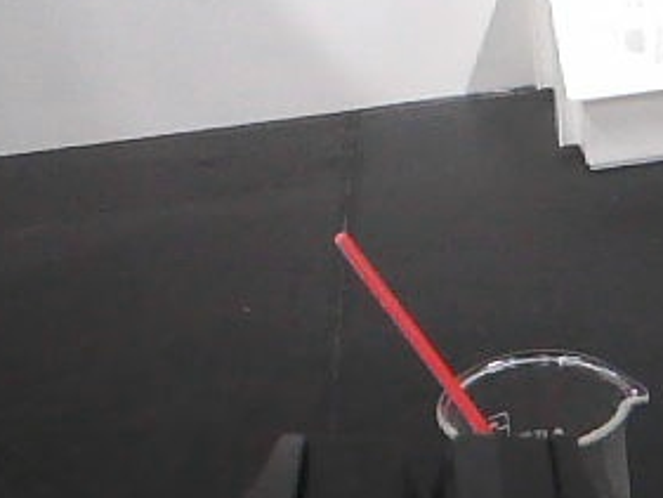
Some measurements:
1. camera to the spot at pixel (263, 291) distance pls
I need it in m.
0.623
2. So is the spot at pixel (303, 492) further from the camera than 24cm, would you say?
no
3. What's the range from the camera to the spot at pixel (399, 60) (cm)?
89.9
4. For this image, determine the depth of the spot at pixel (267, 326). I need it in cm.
58.3
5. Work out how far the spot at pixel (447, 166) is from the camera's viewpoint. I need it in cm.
75.1
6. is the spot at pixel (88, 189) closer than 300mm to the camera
no
